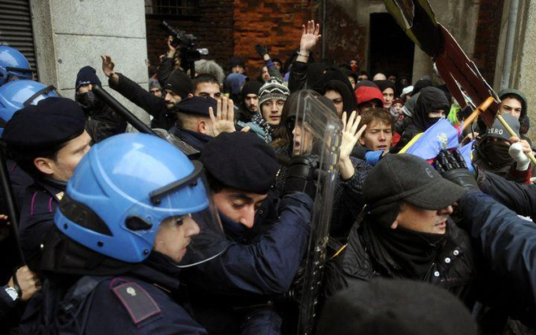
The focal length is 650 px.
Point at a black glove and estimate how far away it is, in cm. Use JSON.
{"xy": [301, 175], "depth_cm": 178.5}
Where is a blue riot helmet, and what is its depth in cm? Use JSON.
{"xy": [139, 200], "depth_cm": 141.9}
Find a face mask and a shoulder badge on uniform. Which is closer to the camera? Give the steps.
Face mask: pixel (497, 153), depth ~ 282.0 cm
Shoulder badge on uniform: pixel (136, 301), depth ~ 136.3 cm
Compare the depths: 136.3 < 282.0
Answer: shoulder badge on uniform
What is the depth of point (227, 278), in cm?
163.2
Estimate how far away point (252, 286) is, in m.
1.636
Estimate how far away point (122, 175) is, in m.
1.416
